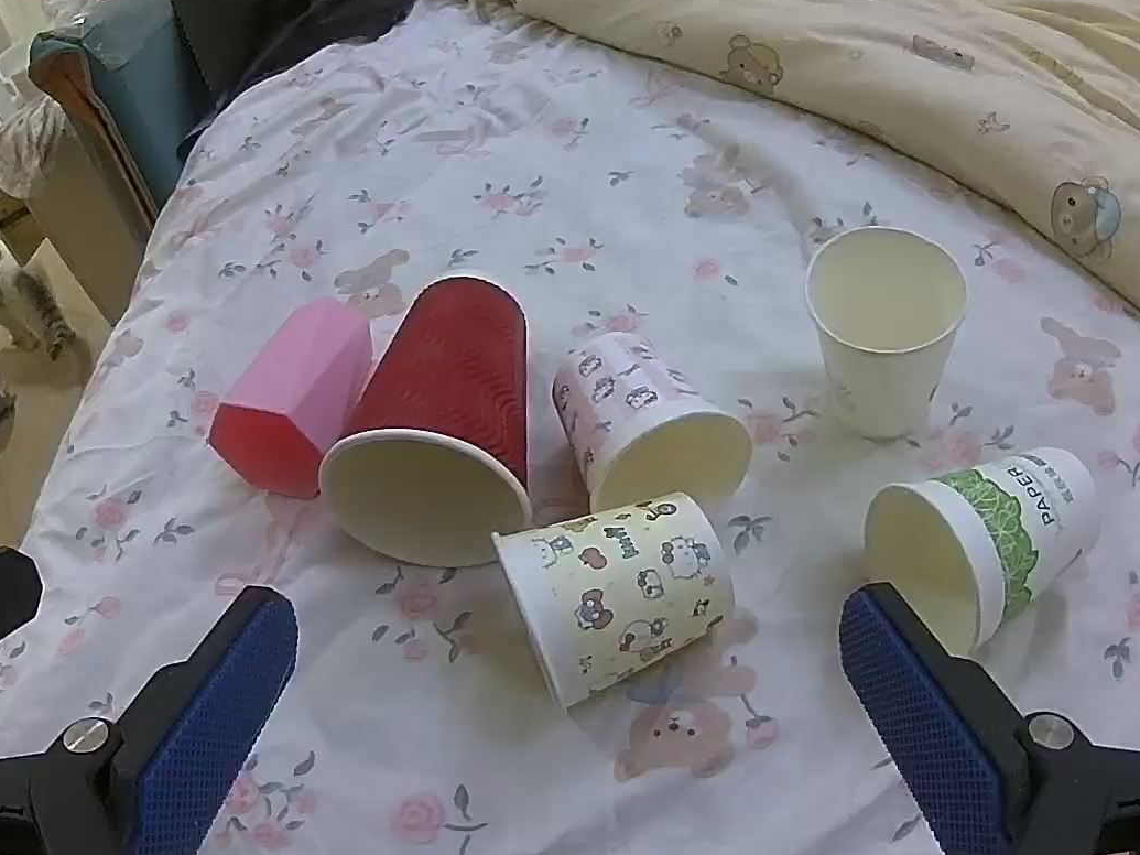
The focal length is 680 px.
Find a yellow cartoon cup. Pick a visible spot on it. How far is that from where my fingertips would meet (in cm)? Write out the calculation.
Where the fingertips would meet: pixel (574, 587), depth ≈ 12.9 cm
Yellow cartoon cup: pixel (619, 599), depth ≈ 21.2 cm
Forward = object depth − fingertip depth = 21.2 − 12.9 = 8.3 cm
Right of the fingertips ≈ 1.5 cm
Down from the fingertips ≈ 2.8 cm
Distance = √(forward² + right² + down²) = √(8.3² + 1.5² + 2.8²) = 8.9 cm
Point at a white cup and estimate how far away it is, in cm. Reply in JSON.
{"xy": [889, 329], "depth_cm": 28.2}
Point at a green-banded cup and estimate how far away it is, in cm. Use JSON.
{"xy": [983, 550], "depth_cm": 18.8}
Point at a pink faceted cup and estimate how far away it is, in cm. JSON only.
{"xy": [289, 401], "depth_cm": 29.3}
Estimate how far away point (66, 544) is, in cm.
30.2
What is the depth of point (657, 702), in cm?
23.5
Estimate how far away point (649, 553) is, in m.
0.220
